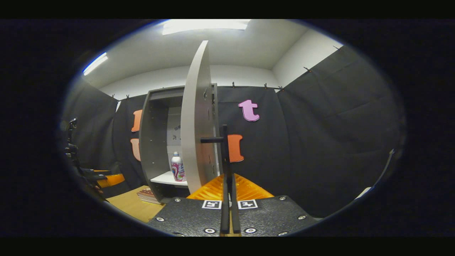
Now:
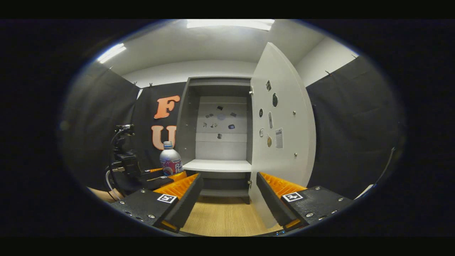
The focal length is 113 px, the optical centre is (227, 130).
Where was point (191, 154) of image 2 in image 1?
[164, 167]
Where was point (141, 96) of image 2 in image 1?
[119, 108]
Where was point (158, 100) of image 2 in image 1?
[134, 112]
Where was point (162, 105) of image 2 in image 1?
[137, 118]
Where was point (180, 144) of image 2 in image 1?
[146, 159]
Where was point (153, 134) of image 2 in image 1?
[133, 148]
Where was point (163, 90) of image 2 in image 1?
[138, 102]
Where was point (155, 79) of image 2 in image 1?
[131, 90]
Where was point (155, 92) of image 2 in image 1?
[131, 104]
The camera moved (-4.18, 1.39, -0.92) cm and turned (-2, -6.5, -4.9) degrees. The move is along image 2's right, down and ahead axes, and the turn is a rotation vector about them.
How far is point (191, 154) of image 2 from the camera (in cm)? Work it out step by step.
In image 1: (164, 167)
Lens distortion: too large to triangulate
Depth by eye ≈ 23.0 cm
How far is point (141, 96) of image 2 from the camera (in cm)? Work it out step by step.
In image 1: (119, 108)
Lens distortion: too large to triangulate
Depth by eye ≈ 35.3 cm
